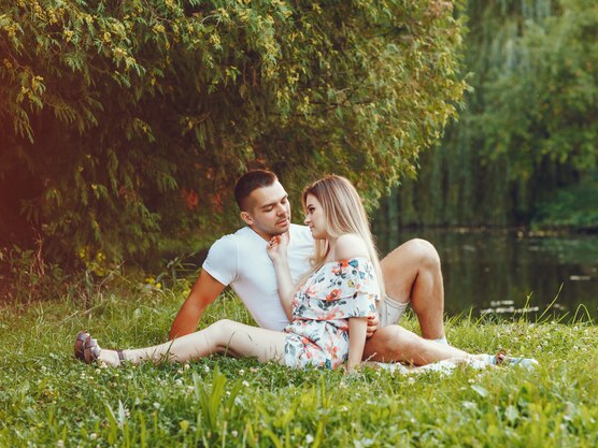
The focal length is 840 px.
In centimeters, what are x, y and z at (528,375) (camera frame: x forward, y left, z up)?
(369, -101, -67)

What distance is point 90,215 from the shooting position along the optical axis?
8321mm

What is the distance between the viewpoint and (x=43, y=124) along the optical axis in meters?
8.48

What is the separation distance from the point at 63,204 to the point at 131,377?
4.47 meters

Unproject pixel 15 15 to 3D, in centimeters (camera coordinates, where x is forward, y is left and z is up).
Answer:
(579, 194, 143)

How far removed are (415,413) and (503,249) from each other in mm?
17822

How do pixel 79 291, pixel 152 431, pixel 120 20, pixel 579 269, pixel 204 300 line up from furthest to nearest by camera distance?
pixel 579 269 → pixel 79 291 → pixel 120 20 → pixel 204 300 → pixel 152 431

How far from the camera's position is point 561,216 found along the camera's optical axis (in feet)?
86.6

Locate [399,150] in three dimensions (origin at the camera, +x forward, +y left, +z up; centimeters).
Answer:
(962, -115, 84)

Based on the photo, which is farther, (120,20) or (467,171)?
(467,171)

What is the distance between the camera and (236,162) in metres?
8.56

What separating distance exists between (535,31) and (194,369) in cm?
2338

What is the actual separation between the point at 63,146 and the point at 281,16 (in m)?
2.79

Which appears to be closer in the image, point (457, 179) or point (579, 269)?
point (579, 269)

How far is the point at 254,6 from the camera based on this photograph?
655 centimetres

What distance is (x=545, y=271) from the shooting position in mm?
16290

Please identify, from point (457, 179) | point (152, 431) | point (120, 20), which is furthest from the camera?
point (457, 179)

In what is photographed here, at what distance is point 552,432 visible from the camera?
3.11 metres

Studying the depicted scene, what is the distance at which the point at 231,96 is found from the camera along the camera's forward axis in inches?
318

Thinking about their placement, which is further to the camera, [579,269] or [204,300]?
[579,269]

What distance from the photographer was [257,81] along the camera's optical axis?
7.75m

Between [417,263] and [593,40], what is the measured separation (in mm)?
23191

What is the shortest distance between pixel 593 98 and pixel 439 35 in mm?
18080
